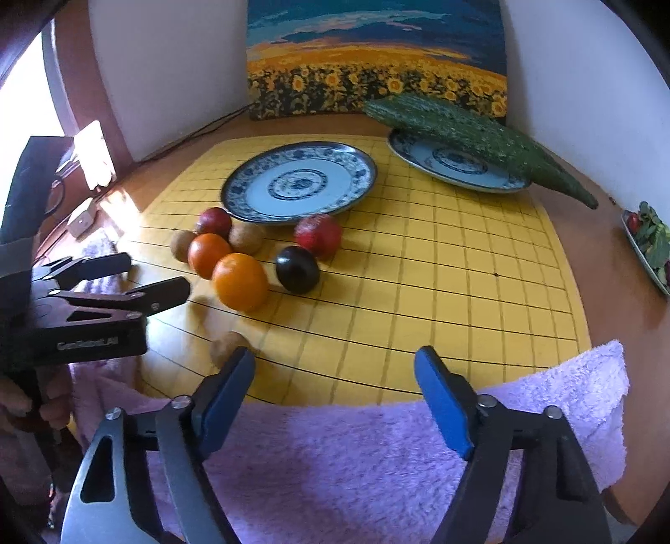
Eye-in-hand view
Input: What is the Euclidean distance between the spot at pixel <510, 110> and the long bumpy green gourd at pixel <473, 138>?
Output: ~33.0 cm.
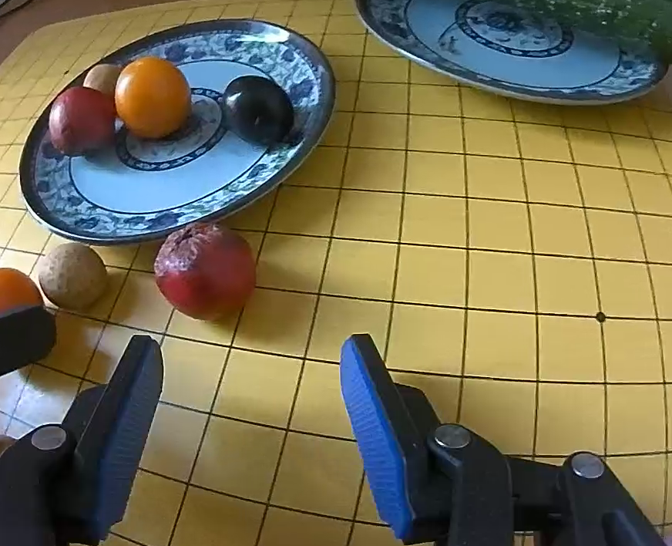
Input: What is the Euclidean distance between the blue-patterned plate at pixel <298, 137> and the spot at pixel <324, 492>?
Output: ~12.6 cm.
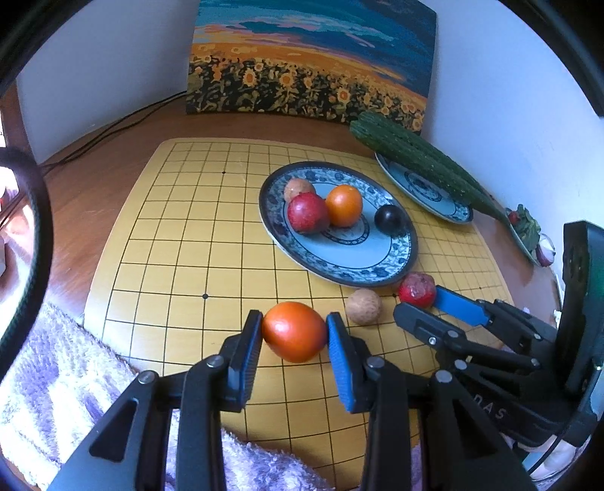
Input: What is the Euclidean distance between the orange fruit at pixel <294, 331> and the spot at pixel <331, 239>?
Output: ~10.0 cm.
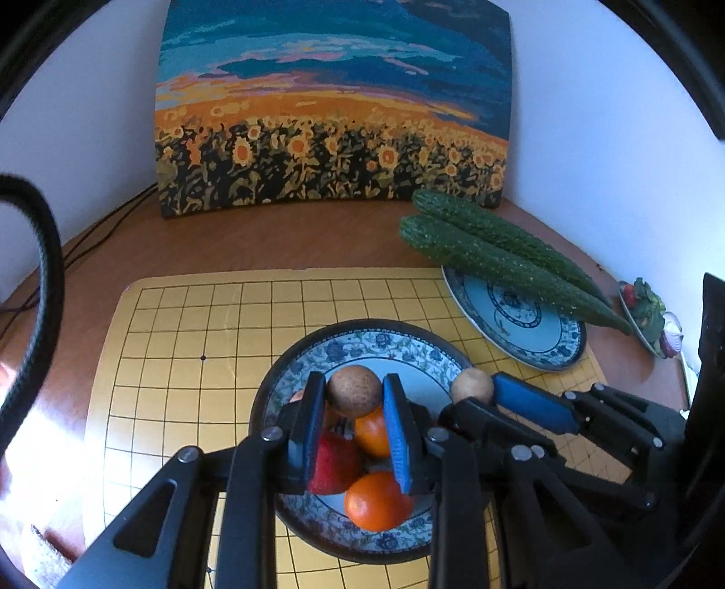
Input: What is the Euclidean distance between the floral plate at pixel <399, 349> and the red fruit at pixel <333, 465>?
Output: ~9.4 cm.
